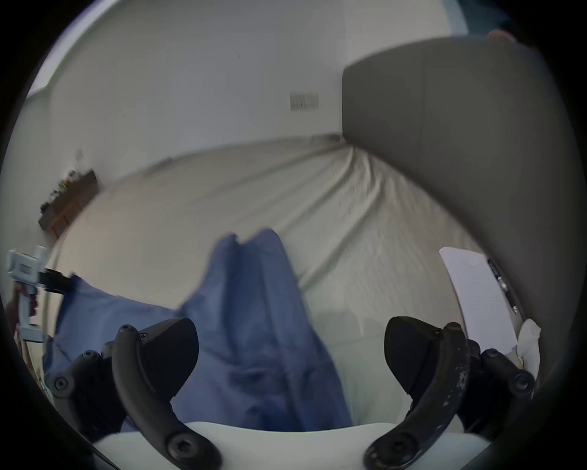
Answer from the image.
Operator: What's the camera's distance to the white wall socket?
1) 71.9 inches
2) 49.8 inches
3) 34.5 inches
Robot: 3)
